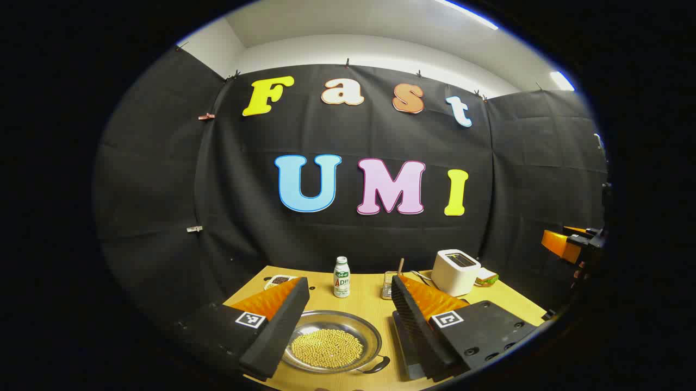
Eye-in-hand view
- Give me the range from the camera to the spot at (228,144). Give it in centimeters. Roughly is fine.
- 75 cm
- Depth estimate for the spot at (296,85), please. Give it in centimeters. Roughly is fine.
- 80 cm
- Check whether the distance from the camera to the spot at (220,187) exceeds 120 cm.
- no
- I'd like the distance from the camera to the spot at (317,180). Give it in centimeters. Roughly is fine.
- 81 cm
